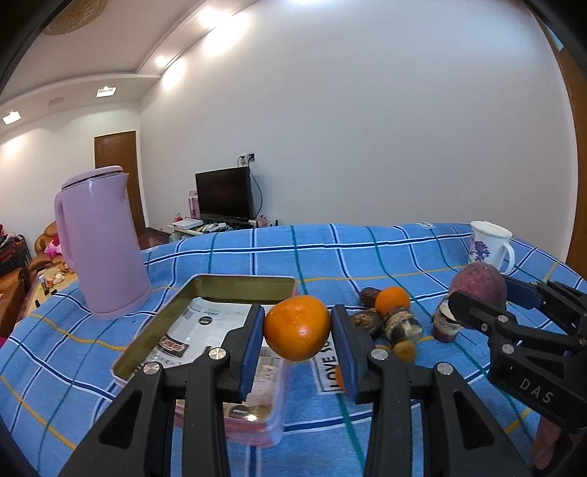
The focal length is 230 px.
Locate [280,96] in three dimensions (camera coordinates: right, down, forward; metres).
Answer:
(-0.124, -1.218, 1.447)

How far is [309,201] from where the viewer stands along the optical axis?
1618 millimetres

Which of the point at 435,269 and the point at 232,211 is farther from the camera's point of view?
the point at 232,211

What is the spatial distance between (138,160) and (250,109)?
312.2cm

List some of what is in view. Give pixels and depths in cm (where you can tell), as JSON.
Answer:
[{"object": "white label", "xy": [328, 363], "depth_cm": 20.4}, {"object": "pink tin", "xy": [206, 290], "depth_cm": 31.1}, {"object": "lilac kettle", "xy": [99, 242]}]

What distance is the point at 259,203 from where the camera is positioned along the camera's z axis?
1.89 meters

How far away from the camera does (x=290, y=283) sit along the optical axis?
0.946 ft

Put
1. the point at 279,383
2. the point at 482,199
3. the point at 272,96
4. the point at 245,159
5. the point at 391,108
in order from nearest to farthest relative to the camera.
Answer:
the point at 279,383 → the point at 482,199 → the point at 391,108 → the point at 272,96 → the point at 245,159

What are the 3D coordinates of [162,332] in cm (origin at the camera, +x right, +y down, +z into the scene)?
(-15.5, 9.2, 21.7)

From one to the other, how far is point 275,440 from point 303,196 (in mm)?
1611

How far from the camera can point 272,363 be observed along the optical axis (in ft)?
0.69

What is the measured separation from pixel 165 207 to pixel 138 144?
5.553ft

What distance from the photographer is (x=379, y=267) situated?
39.5 cm

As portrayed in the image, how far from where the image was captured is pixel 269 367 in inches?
7.99

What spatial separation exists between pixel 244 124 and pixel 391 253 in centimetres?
184.8

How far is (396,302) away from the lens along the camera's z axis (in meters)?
0.24

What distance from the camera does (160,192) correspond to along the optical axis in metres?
3.00

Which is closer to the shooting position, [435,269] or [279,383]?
[279,383]
